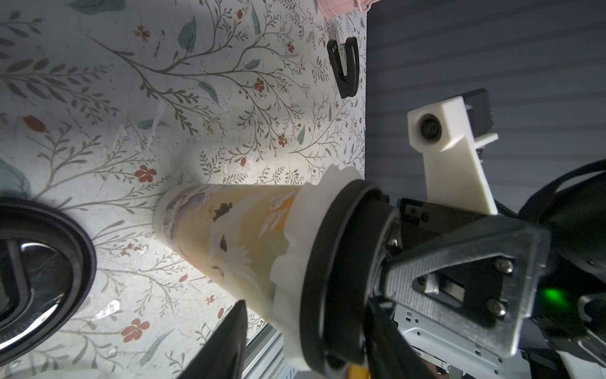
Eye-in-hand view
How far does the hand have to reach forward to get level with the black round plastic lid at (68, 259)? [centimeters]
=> About 3.5 cm
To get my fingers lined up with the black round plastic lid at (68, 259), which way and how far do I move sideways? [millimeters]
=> Left by 143 mm
